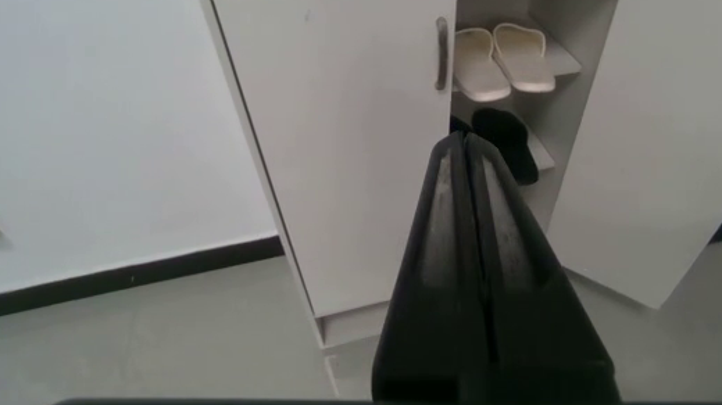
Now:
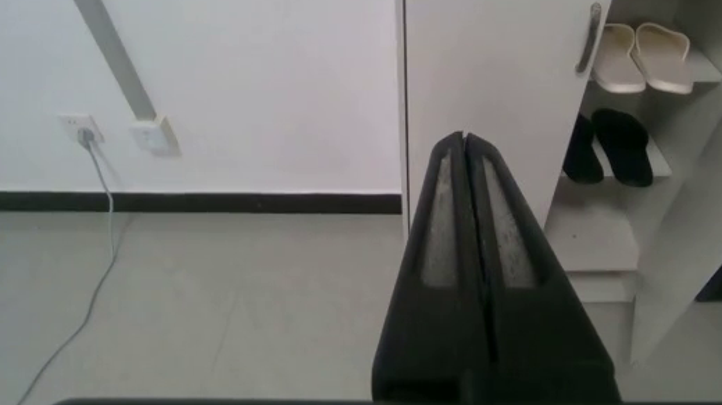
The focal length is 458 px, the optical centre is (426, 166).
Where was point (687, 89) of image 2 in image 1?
[550, 86]
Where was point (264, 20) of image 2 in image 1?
[81, 74]
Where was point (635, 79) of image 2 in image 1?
[499, 85]
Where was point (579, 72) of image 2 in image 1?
[440, 89]
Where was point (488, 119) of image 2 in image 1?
[356, 152]
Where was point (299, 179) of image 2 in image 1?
[173, 241]
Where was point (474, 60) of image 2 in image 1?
[323, 94]
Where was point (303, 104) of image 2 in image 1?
[156, 160]
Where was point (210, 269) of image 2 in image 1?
[79, 369]
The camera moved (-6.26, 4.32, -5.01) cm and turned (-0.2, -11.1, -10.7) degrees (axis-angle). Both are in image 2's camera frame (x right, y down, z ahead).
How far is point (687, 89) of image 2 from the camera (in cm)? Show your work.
Match in image 1: (550, 86)
Lens distortion: small
With the camera's turn undone = (550, 86) rotated by (0.2, 11.1, 10.7) degrees = (666, 113)
Disparity in y = 113 - 89 = 24 px
Pixels from centre = 113 - 166 = -53 px
Depth = (focal length * move down - pixels from centre * move ahead) / disparity = (458 * 4.32 - (-53) * (-5.01)) / 24 = (1978.56 - 265.53) / 24 = 1713.03 / 24 = 71.4 cm
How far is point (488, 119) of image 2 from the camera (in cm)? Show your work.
Match in image 1: (356, 152)
Lens distortion: small
With the camera's turn undone = (356, 152) rotated by (0.2, 11.1, 10.7) degrees = (449, 146)
Disparity in x = 449 - 488 = -39 px
Pixels from centre = 449 - 426 = 23 px
Depth = (focal length * move right - pixels from centre * move ahead) / disparity = (458 * (-6.26) - 23 * (-5.01)) / (-39) = (-2867.08 - (-115.23)) / (-39) = -2751.85 / (-39) = 70.6 cm
